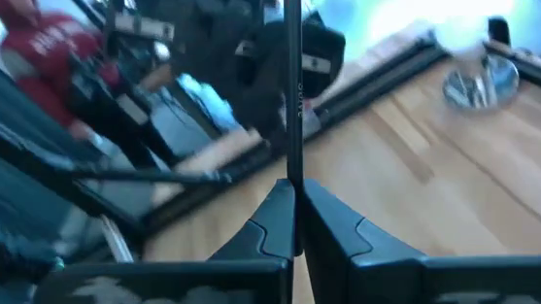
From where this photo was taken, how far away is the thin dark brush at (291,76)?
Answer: The estimated depth of the thin dark brush at (291,76) from the camera is 9.8 cm.
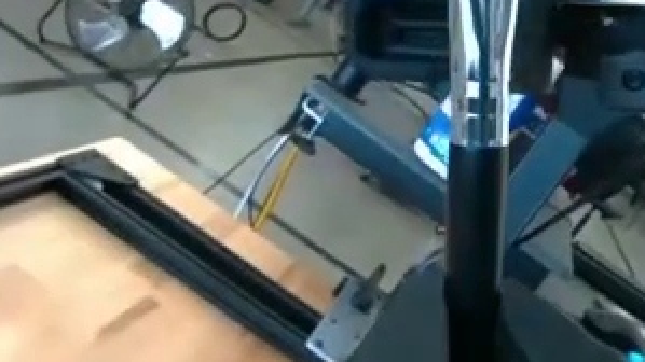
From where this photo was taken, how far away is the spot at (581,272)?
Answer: The estimated depth of the spot at (581,272) from the camera is 120.7 cm.
